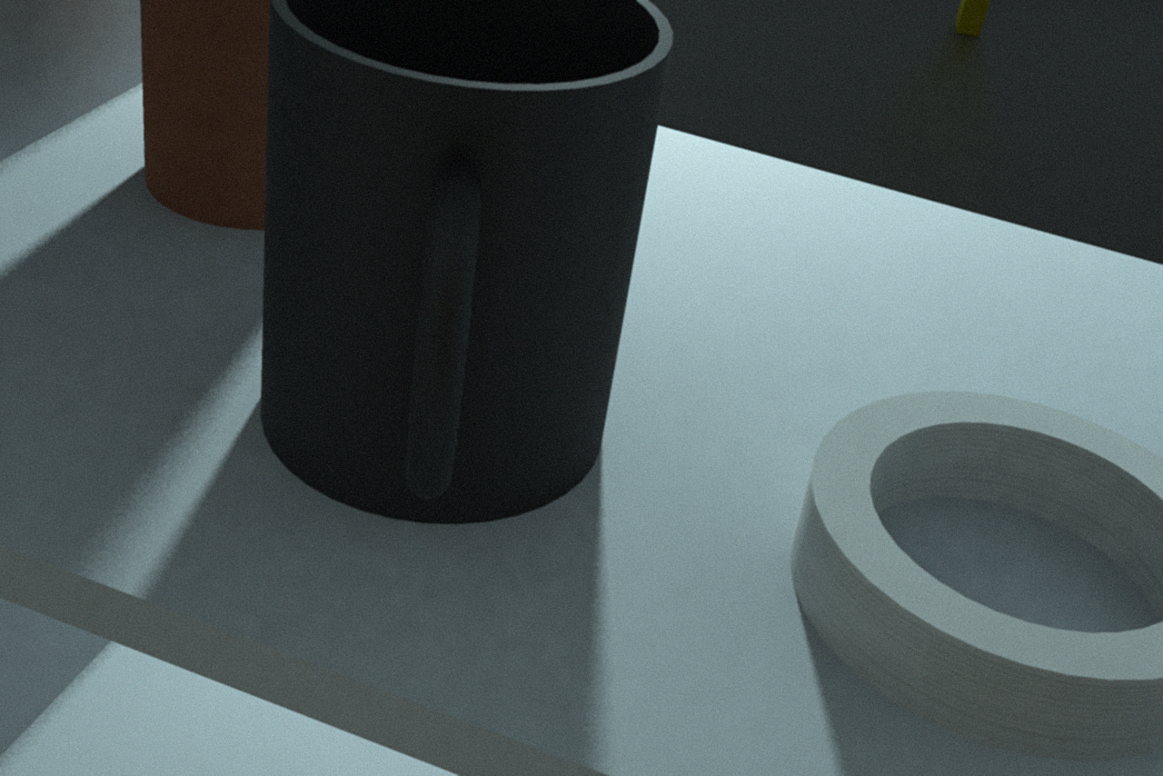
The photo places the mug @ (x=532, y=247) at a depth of 31.9cm.
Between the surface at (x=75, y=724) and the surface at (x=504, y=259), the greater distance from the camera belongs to the surface at (x=75, y=724).
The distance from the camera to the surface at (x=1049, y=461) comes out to 38.3cm.
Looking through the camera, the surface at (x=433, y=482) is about 30.9cm away.
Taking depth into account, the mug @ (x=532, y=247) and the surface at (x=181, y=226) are 17.6cm apart.
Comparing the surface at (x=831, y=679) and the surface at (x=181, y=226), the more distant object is the surface at (x=181, y=226).
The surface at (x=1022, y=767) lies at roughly 31.7cm from the camera.
